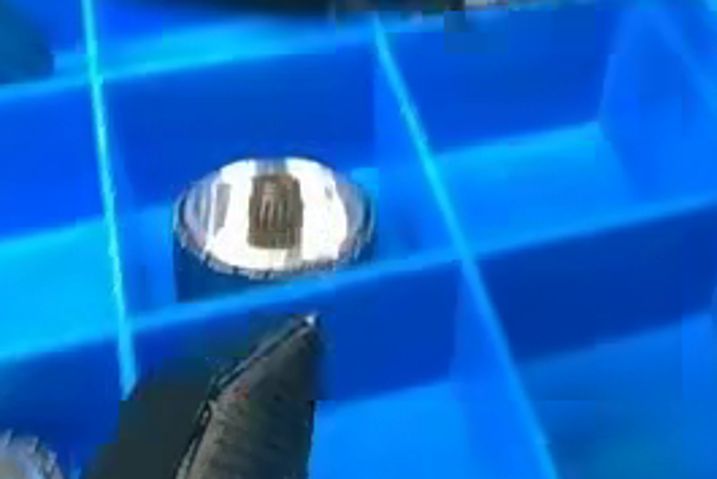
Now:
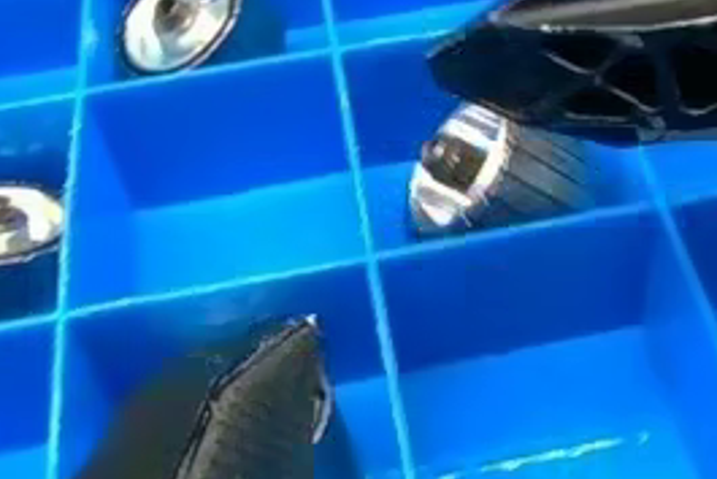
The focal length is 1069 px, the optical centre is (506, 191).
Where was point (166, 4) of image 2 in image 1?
out of view
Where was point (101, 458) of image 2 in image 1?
on the gripper
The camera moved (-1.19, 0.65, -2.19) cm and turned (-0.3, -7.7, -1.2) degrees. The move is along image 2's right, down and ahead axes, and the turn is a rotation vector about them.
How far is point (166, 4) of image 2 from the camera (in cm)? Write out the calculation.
Same point in image 1: out of view, so can't triangulate
Depth by eye ~ 25.1 cm
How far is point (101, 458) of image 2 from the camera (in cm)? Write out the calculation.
Same point in image 1: it moves with the camera, so can't triangulate
Depth by eye ~ 7.6 cm
